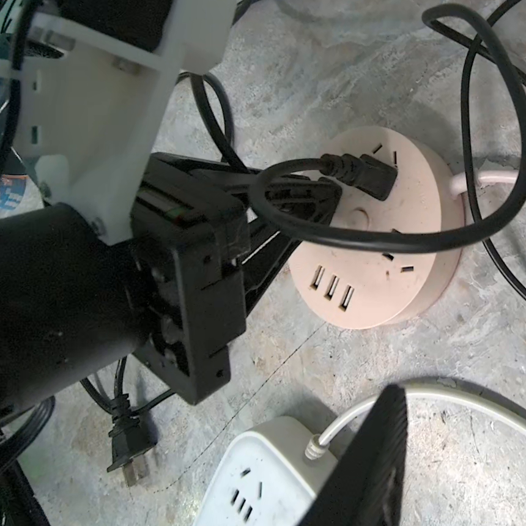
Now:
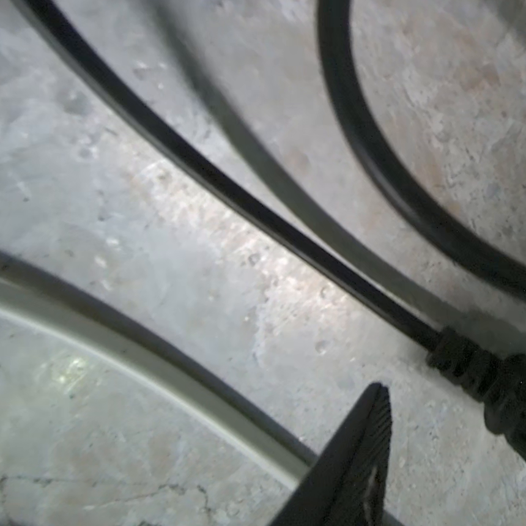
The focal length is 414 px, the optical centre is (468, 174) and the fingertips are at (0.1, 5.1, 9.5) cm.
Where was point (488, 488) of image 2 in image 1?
out of view
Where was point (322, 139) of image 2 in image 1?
out of view
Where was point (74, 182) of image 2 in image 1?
[506, 345]
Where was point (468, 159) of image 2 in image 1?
out of view
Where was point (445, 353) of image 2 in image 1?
out of view
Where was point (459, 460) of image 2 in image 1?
out of view
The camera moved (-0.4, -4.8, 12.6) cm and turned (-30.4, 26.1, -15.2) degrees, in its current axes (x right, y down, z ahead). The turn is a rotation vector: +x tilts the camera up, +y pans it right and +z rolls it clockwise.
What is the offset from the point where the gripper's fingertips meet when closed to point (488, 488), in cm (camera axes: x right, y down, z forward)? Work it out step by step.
Match in image 1: out of view, so can't triangulate
Estimated depth ≈ 12.1 cm
Right of the camera ≈ 0.6 cm
Down from the camera ≈ 8.6 cm
Offset = (right, down, depth) - fingertips = (0.6, 8.6, 12.1) - (0.1, 5.1, 9.5) = (0.5, 3.5, 2.6) cm
Between the fingers? no
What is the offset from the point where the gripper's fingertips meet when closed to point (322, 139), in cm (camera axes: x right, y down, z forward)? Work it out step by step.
Match in image 1: out of view, so can't triangulate
Estimated depth ≈ 9.1 cm
Right of the camera = (x - centre x) × depth / focal length = (322 - 468) × 9.1 / 414 = -3.2 cm
Down from the camera = (y - centre y) × depth / focal length = (139 - 174) × 9.1 / 414 = -0.8 cm
Offset = (right, down, depth) - fingertips = (-3.2, -0.8, 9.1) - (0.1, 5.1, 9.5) = (-3.3, -5.9, -0.4) cm
Between the fingers? no
